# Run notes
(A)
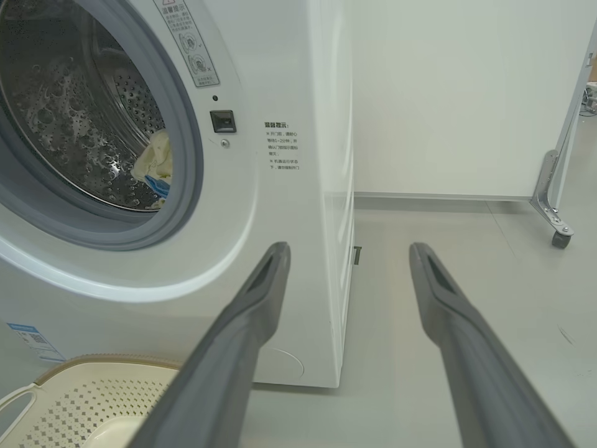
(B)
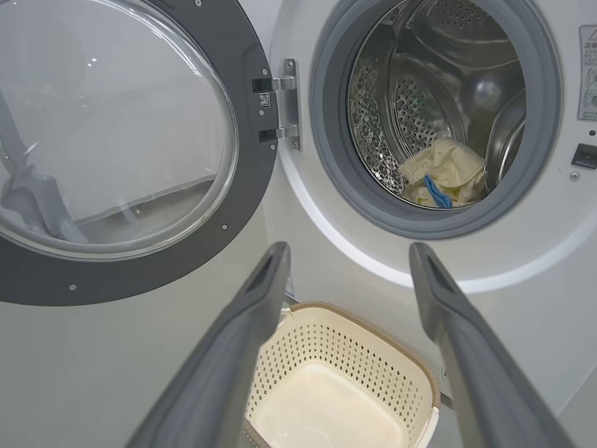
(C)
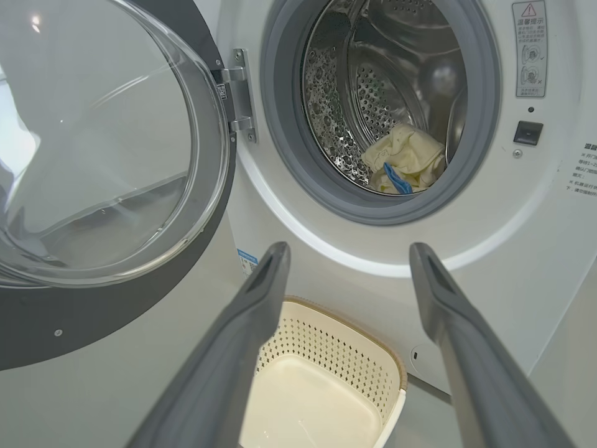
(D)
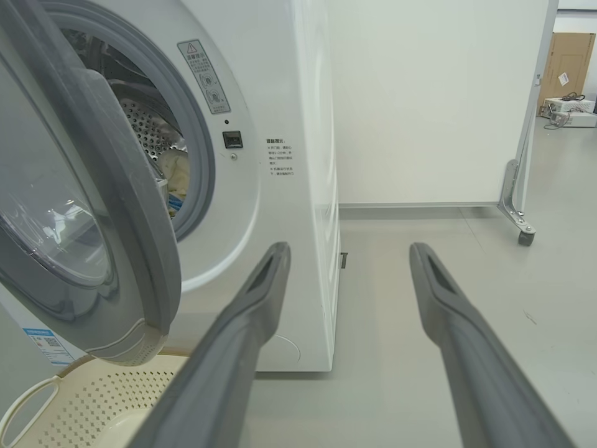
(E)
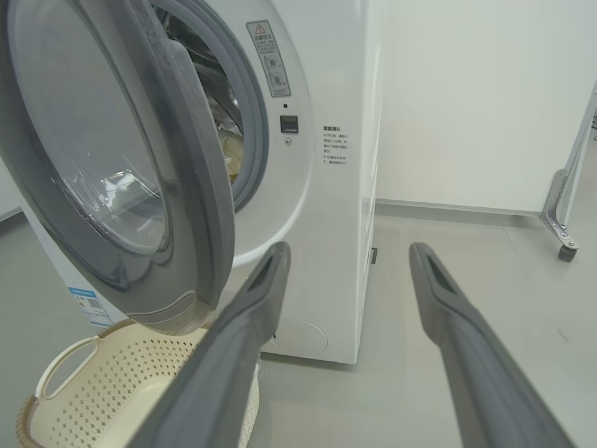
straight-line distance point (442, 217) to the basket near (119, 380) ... 103.7 cm
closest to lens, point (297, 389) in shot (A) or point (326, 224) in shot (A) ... point (326, 224) in shot (A)
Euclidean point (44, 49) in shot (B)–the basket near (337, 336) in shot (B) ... 52.8 cm
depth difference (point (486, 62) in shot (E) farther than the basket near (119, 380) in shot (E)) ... 22.3 cm
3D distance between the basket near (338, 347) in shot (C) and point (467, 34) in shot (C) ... 46.6 cm
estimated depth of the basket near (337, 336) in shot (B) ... 52.4 cm
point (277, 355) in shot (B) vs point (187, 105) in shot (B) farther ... point (277, 355) in shot (B)
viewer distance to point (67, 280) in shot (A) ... 45.8 cm
